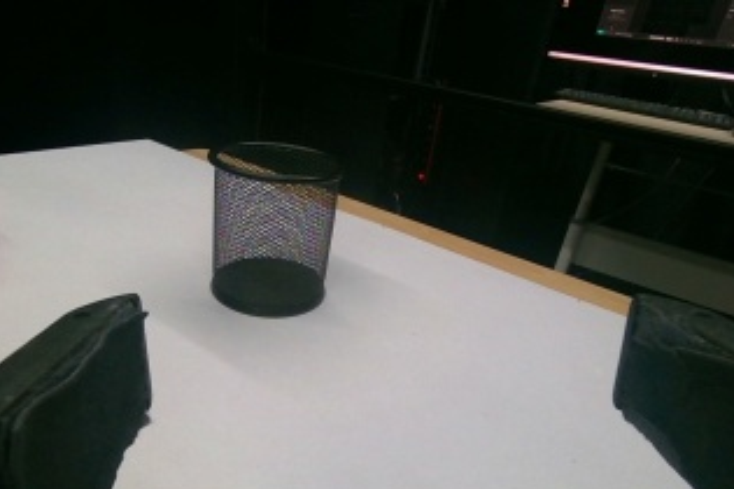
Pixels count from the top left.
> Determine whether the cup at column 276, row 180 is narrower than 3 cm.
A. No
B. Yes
A
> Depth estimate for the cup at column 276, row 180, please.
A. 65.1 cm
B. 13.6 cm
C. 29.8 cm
C
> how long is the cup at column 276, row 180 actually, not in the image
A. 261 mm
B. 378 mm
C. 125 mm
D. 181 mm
C
